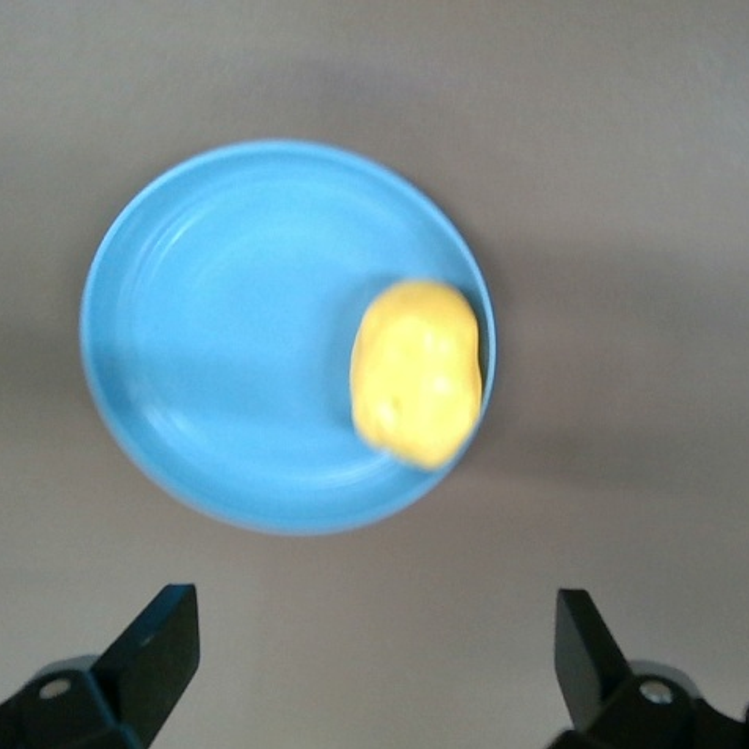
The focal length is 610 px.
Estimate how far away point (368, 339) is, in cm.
28.3
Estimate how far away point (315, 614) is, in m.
0.384
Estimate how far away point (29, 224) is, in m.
0.295
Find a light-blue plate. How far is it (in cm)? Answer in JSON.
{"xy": [238, 274], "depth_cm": 30.3}
